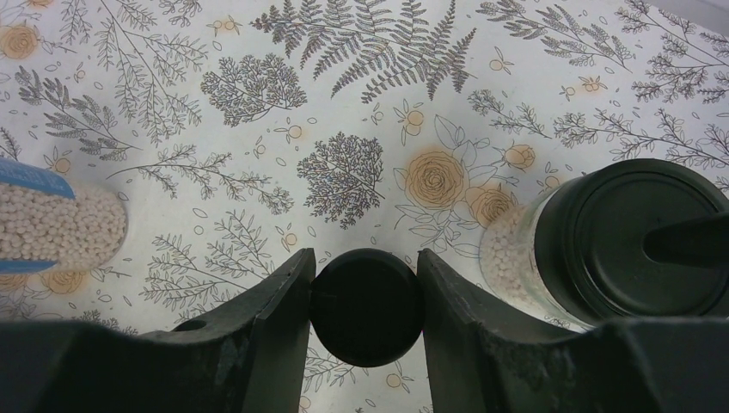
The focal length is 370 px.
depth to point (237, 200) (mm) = 246
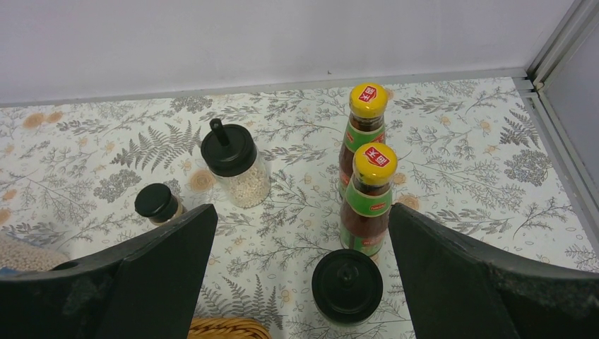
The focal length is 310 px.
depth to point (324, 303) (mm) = 261
